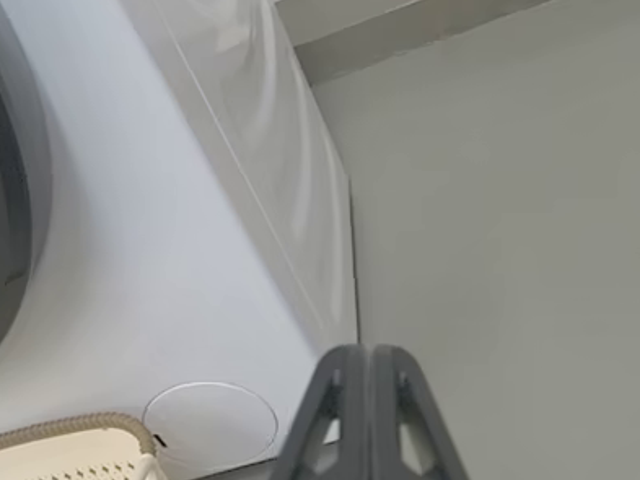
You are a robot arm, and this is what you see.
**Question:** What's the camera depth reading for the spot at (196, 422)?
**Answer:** 61.4 cm.

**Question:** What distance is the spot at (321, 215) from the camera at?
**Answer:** 69.7 cm.

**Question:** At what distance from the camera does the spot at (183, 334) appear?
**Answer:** 56.0 cm.

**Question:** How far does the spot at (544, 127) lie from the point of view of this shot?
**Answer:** 89.1 cm.

